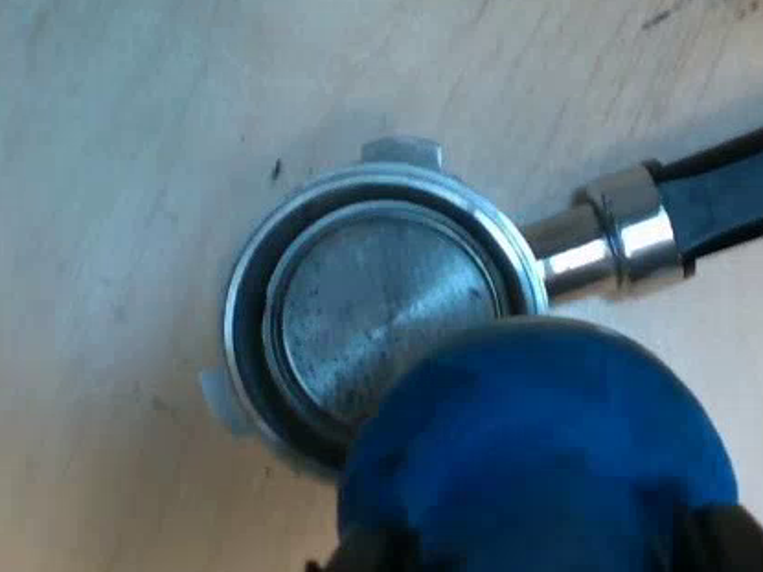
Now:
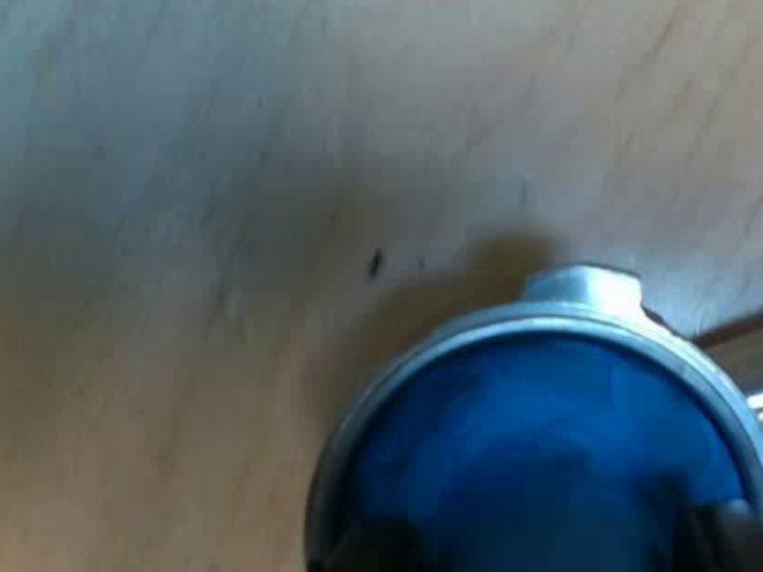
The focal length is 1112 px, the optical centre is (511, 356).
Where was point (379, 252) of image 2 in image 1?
[279, 162]
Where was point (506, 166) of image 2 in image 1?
[370, 101]
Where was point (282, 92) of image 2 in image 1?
[207, 49]
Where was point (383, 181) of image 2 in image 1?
[280, 111]
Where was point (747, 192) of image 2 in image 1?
[545, 120]
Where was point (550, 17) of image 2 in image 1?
out of view
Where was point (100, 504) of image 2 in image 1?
[74, 347]
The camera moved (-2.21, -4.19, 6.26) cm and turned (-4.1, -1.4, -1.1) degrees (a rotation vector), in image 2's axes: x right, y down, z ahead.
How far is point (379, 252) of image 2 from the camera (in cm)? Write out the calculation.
In image 1: (279, 162)
Lens distortion: small
With the camera's turn undone = (279, 162) rotated by (4.1, 1.4, 1.1) degrees = (308, 76)
Parallax in y = 76 - 252 = -176 px
Pixels from centre = 76 - 356 = -280 px
Depth = (focal length * move down - pixels from centre * move ahead) / parallax = (1112 * (-4.19) - (-280) * 6.26) / (-176) = (-4659.28 - (-1752.8)) / (-176) = -2906.48 / (-176) = 16.5 cm
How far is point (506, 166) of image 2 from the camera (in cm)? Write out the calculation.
In image 1: (370, 101)
Lens distortion: small
With the camera's turn undone = (370, 101) rotated by (4.1, 1.4, 1.1) degrees = (401, 14)
Parallax in y = 14 - 166 = -152 px
Pixels from centre = 14 - 356 = -342 px
Depth = (focal length * move down - pixels from centre * move ahead) / parallax = (1112 * (-4.19) - (-342) * 6.26) / (-152) = (-4659.28 - (-2140.92)) / (-152) = -2518.36 / (-152) = 16.6 cm
